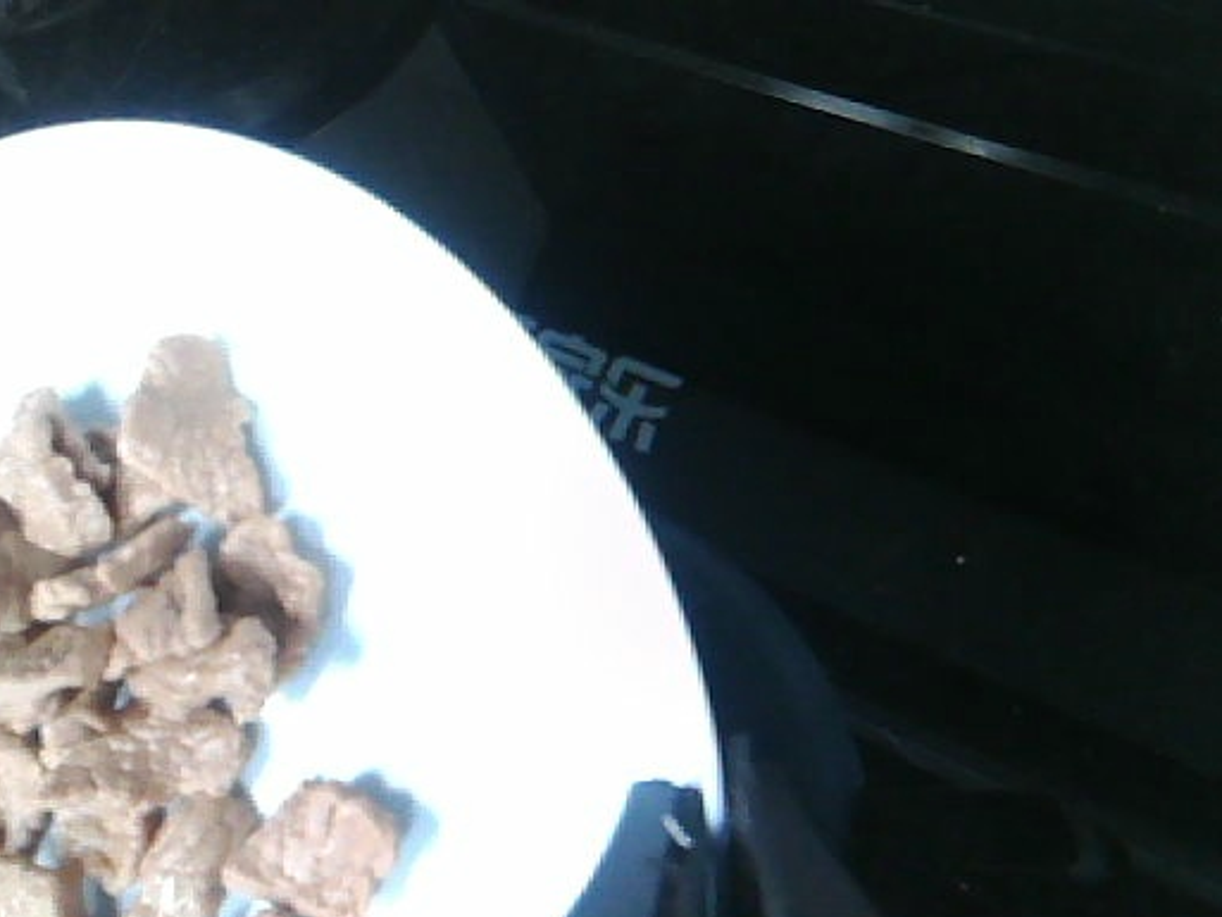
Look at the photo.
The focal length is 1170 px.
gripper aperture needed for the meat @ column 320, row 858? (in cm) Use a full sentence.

The estimated width of the meat @ column 320, row 858 is 1.5 cm.

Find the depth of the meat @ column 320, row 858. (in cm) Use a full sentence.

In this image, the depth of the meat @ column 320, row 858 is roughly 13.7 cm.

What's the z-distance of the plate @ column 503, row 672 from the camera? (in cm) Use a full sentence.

Looking through the camera, the plate @ column 503, row 672 is about 13.2 cm away.

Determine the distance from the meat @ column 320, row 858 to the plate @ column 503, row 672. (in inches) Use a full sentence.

The Euclidean distance from the meat @ column 320, row 858 to the plate @ column 503, row 672 measures 1.2 in.

